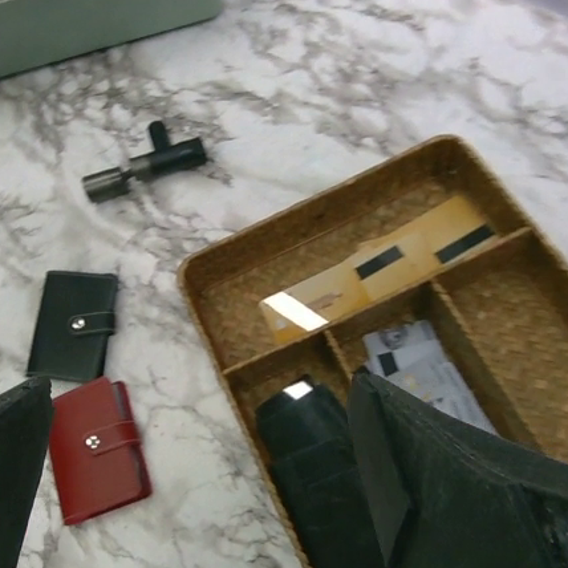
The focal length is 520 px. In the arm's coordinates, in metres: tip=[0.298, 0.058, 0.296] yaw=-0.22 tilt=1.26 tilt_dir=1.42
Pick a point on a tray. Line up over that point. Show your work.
Tray: pixel (551, 369)
Going straight down, the gripper lands at: (291, 476)
Error right in the image ≈ 0.199 m
Error up in the image ≈ 0.071 m
Image right, in the arm's axes = (cos(yaw), sin(yaw)) = (cos(-0.22), sin(-0.22)) = (0.976, -0.218)
Image up, in the arm's axes = (-sin(yaw), cos(yaw)) = (0.218, 0.976)
Move = error right · image right + error up · image up = 0.199 · (0.976, -0.218) + 0.071 · (0.218, 0.976) = (0.210, 0.026) m
Goal = tip + move = (0.298, 0.058) + (0.210, 0.026) = (0.508, 0.084) m
Length of the move = √(0.210² + 0.026²) = 0.212 m
Lined up already (within 0.02 m)? 0.212 ≥ 0.02, so no
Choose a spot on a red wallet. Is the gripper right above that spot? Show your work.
Red wallet: pixel (96, 443)
Going straight down, the gripper lands at: (291, 476)
Error right in the image ≈ -0.156 m
Error up in the image ≈ 0.030 m
Image right, in the arm's axes = (cos(yaw), sin(yaw)) = (cos(-0.22), sin(-0.22)) = (0.976, -0.218)
Image up, in the arm's axes = (-sin(yaw), cos(yaw)) = (0.218, 0.976)
Move = error right · image right + error up · image up = -0.156 · (0.976, -0.218) + 0.030 · (0.218, 0.976) = (-0.146, 0.063) m
Goal = tip + move = (0.298, 0.058) + (-0.146, 0.063) = (0.152, 0.121) m
Length of the move = √((-0.146)² + 0.063²) = 0.159 m
Lined up (within 0.02 m)? 0.159 ≥ 0.02, so no
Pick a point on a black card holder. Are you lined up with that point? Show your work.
Black card holder: pixel (76, 323)
Going straight down, the gripper lands at: (291, 476)
Error right in the image ≈ -0.185 m
Error up in the image ≈ 0.139 m
Image right, in the arm's axes = (cos(yaw), sin(yaw)) = (cos(-0.22), sin(-0.22)) = (0.976, -0.218)
Image up, in the arm's axes = (-sin(yaw), cos(yaw)) = (0.218, 0.976)
Move = error right · image right + error up · image up = -0.185 · (0.976, -0.218) + 0.139 · (0.218, 0.976) = (-0.150, 0.176) m
Goal = tip + move = (0.298, 0.058) + (-0.150, 0.176) = (0.148, 0.234) m
Length of the move = √((-0.150)² + 0.176²) = 0.231 m
Lined up (within 0.02 m)? 0.231 ≥ 0.02, so no
